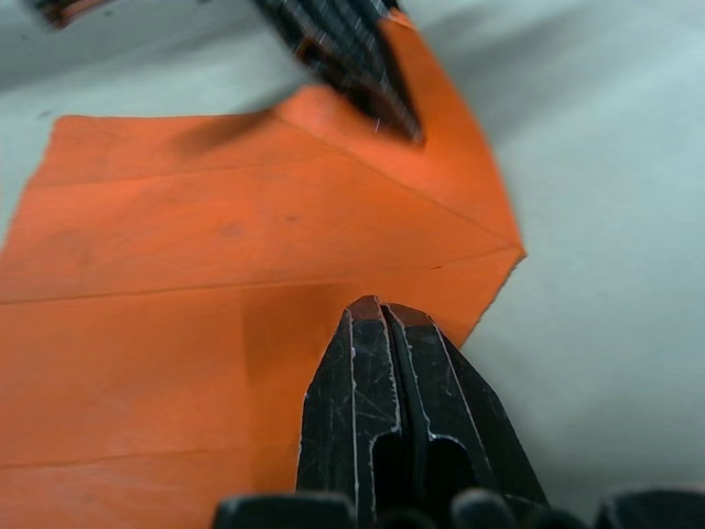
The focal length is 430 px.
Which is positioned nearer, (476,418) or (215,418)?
(476,418)

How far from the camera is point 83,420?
9.0 cm

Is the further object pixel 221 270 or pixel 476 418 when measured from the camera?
pixel 221 270

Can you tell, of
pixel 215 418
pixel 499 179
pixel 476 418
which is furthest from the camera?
pixel 499 179

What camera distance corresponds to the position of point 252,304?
10.4 centimetres

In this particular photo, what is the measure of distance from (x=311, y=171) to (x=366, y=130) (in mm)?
26

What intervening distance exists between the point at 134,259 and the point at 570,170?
4.92 inches

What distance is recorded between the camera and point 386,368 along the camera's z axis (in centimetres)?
6.9

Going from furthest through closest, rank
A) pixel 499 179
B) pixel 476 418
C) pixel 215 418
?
pixel 499 179
pixel 215 418
pixel 476 418

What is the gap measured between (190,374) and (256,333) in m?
0.017

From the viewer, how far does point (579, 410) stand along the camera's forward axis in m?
0.090

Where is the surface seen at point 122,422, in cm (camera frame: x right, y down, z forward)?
(-4.8, 3.4, 9.0)

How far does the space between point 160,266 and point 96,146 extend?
2.44 inches

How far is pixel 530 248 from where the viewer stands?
4.46 inches

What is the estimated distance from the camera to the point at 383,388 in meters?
0.065

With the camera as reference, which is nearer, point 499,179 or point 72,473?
point 72,473

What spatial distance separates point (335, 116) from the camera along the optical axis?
0.146 metres

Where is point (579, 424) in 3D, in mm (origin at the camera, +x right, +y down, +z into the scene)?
(47, 34, 88)

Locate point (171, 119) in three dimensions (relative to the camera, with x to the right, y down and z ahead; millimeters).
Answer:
(-63, -49, 149)

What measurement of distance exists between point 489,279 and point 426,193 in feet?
0.116

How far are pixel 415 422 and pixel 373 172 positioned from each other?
0.088 metres

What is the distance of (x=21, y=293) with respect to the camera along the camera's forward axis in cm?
11.1

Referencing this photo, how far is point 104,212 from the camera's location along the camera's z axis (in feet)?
0.414
